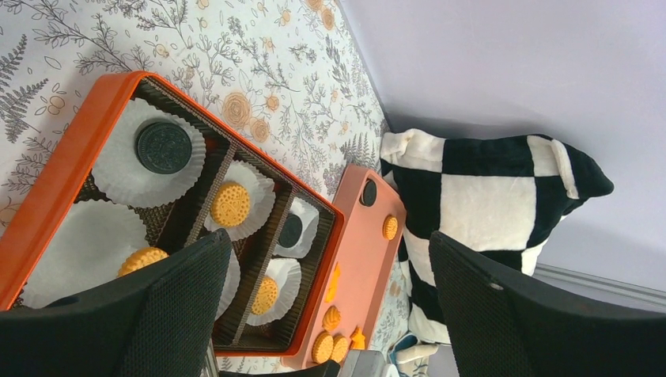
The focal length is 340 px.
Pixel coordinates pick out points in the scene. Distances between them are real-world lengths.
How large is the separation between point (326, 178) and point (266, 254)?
187 mm

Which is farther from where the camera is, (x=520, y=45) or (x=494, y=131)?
(x=494, y=131)

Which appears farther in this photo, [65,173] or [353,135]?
[353,135]

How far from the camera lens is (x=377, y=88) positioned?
0.643 metres

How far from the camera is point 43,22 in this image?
0.234m

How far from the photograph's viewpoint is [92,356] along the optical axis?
64 millimetres

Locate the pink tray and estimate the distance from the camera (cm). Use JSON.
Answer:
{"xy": [366, 252], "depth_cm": 64.2}

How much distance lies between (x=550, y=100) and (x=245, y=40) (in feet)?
1.478

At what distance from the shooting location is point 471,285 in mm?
104

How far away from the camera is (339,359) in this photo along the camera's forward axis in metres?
0.589

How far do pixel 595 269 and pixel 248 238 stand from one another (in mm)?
952

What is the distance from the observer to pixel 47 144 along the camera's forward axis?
0.802 ft

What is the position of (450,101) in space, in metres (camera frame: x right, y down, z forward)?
(0.208, -0.153, 0.601)

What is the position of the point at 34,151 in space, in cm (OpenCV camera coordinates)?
(-21.1, -2.6, 24.0)

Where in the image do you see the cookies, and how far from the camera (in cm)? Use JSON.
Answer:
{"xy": [230, 203], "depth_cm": 36.9}

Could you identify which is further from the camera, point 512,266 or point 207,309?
point 512,266

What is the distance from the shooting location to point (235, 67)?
36.8 cm

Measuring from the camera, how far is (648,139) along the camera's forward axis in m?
0.501

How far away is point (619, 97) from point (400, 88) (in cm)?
32.0

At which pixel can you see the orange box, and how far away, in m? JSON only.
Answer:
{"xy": [75, 169], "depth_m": 0.219}
